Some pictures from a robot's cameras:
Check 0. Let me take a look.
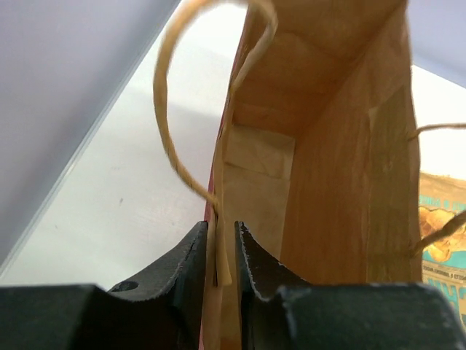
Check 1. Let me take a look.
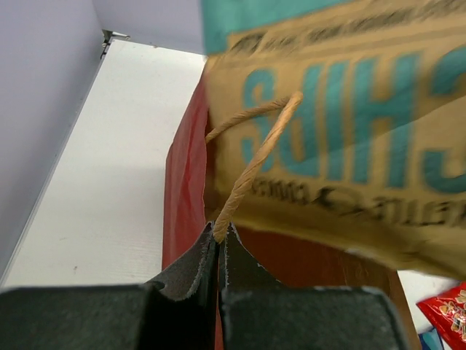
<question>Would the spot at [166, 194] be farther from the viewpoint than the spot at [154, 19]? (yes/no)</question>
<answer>No.</answer>
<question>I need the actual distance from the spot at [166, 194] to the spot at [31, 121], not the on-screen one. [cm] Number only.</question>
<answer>23.1</answer>
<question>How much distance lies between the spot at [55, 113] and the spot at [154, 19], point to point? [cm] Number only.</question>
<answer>27.7</answer>
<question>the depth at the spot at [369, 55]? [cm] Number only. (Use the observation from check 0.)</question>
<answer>24.7</answer>
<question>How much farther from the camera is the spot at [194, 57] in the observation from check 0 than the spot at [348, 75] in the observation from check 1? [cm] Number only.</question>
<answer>36.4</answer>
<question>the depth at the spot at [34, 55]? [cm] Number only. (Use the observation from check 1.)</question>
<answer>41.0</answer>
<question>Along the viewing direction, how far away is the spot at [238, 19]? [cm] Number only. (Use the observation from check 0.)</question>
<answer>51.9</answer>
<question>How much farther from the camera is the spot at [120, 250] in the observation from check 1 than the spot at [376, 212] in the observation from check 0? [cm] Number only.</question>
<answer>21.0</answer>
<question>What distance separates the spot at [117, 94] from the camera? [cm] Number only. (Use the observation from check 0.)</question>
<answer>43.6</answer>
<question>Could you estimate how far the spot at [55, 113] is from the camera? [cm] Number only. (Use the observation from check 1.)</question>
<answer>47.5</answer>
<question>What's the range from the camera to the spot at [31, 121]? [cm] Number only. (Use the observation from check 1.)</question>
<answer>42.3</answer>
